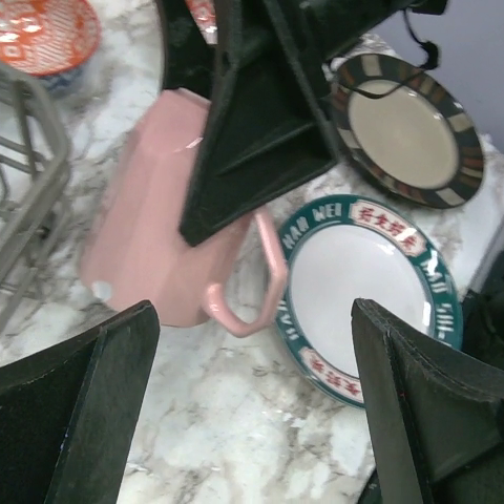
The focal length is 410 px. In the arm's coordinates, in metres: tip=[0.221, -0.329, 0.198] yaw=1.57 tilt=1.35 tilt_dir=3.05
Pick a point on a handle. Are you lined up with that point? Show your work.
Handle: pixel (217, 309)
Going straight down, the gripper lands at: (173, 386)
Error right in the picture ≈ 0.003 m
Error up in the picture ≈ 0.023 m
Picture right, in the arm's axes = (cos(yaw), sin(yaw)) = (cos(1.57), sin(1.57)) = (0.001, 1.000)
Picture up, in the arm's axes = (-sin(yaw), cos(yaw)) = (-1.000, 0.001)
Move = error right * picture right + error up * picture up = 0.003 * (0.001, 1.000) + 0.023 * (-1.000, 0.001) = (-0.023, 0.003) m
Target = tip + move = (0.221, -0.329) + (-0.023, 0.003) = (0.198, -0.326) m
Distance to move = sqrt((-0.023)^2 + 0.003^2) = 0.023 m
Lined up (within 0.02 m)? 0.023 >= 0.02, so no
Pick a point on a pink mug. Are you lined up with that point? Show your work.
Pink mug: pixel (138, 257)
Going straight down, the gripper lands at: (173, 386)
Error right in the picture ≈ -0.041 m
Error up in the picture ≈ 0.039 m
Picture right, in the arm's axes = (cos(yaw), sin(yaw)) = (cos(1.57), sin(1.57)) = (0.001, 1.000)
Picture up, in the arm's axes = (-sin(yaw), cos(yaw)) = (-1.000, 0.001)
Move = error right * picture right + error up * picture up = -0.041 * (0.001, 1.000) + 0.039 * (-1.000, 0.001) = (-0.039, -0.041) m
Target = tip + move = (0.221, -0.329) + (-0.039, -0.041) = (0.182, -0.370) m
Distance to move = sqrt((-0.039)^2 + (-0.041)^2) = 0.057 m
Lined up (within 0.02 m)? 0.057 >= 0.02, so no
